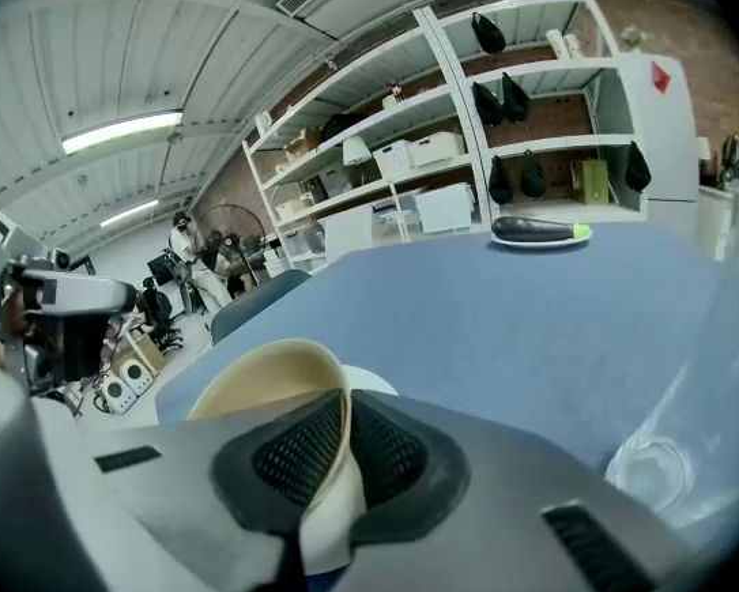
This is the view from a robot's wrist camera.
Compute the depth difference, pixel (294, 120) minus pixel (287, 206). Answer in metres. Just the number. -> -0.48
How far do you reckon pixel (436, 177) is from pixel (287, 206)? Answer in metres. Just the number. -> 1.41
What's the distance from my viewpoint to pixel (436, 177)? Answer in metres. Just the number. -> 1.57
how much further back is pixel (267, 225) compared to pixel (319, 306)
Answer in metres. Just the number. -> 2.58
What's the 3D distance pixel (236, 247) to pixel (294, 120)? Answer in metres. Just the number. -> 1.45
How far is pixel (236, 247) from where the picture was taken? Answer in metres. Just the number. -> 1.98
